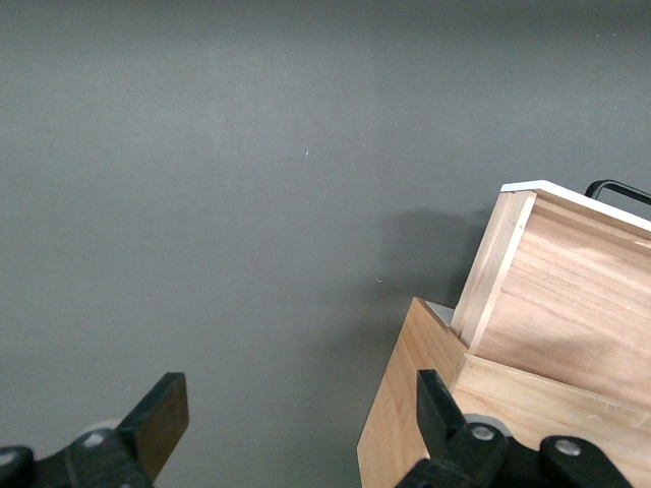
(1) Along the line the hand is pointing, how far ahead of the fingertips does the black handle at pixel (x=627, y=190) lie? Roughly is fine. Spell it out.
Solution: twenty-five centimetres
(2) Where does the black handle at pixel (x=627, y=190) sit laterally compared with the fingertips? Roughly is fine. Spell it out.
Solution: thirty-two centimetres to the right
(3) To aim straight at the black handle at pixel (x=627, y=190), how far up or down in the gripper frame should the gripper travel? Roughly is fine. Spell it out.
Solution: ten centimetres up
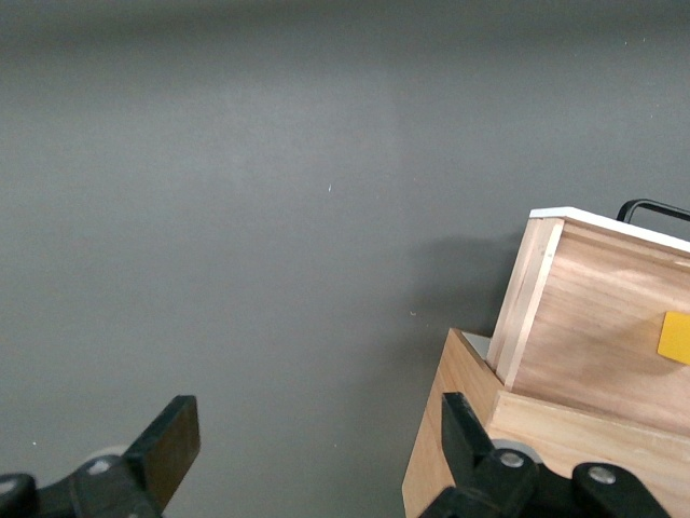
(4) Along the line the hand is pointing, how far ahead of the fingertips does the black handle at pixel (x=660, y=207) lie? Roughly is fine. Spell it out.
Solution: twenty-six centimetres
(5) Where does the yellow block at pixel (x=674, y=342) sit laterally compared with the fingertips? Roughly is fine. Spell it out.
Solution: thirty-five centimetres to the right
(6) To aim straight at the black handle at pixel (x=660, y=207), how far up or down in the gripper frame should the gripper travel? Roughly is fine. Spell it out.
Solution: ten centimetres up
